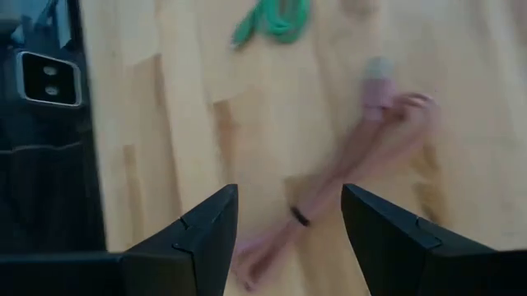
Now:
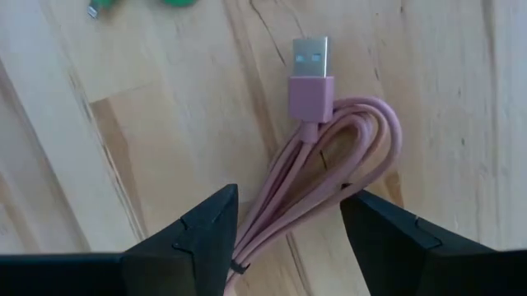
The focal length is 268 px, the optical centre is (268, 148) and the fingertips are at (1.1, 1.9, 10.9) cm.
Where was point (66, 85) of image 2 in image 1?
[200, 92]
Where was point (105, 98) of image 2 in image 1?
[226, 99]
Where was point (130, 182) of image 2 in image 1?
[229, 155]
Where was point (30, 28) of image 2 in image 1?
[189, 57]
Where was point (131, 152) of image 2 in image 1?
[235, 135]
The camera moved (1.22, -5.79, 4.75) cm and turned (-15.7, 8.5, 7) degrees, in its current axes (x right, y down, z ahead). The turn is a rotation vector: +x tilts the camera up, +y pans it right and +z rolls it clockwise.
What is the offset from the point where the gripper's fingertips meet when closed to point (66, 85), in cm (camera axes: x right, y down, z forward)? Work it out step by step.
Same point in image 1: (200, 92)
Lens distortion: small
Corrected for the turn = (200, 92) rotated by (15.7, -8.5, -7) degrees = (134, 16)
Disparity in y = 16 - 85 = -69 px
Pixels from centre = 16 - 148 = -132 px
Depth = (focal length · move down - pixels from centre · move ahead) / disparity = (268 · (-5.79) - (-132) · 4.75) / (-69) = (-1551.72 - (-627)) / (-69) = -924.72 / (-69) = 13.4 cm
Right of the camera ≈ -10.3 cm
Down from the camera ≈ -3.2 cm
From the fingertips = (right, down, depth) - fingertips = (-10.3, -3.2, 13.4) - (1.1, 1.9, 10.9) = (-11.4, -5.1, 2.5) cm
If I closed now, would that point be between the fingertips? no
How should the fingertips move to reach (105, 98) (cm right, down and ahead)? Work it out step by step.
Same point in image 1: (226, 99)
Lens distortion: small
Corrected for the turn = (226, 99) rotated by (15.7, -8.5, -7) degrees = (166, 22)
Disparity in y = 22 - 98 = -76 px
Pixels from centre = 22 - 148 = -126 px
Depth = (focal length · move down - pixels from centre · move ahead) / disparity = (268 · (-5.79) - (-126) · 4.75) / (-76) = (-1551.72 - (-598.5)) / (-76) = -953.22 / (-76) = 12.5 cm
Right of the camera = (x - centre x) · depth / focal length = (105 - 268) · 12.5 / 268 = -7.6 cm
Down from the camera = (y - centre y) · depth / focal length = (98 - 148) · 12.5 / 268 = -2.3 cm
From the fingertips = (right, down, depth) - fingertips = (-7.6, -2.3, 12.5) - (1.1, 1.9, 10.9) = (-8.7, -4.2, 1.6) cm
If I closed now, would that point be between the fingertips? no
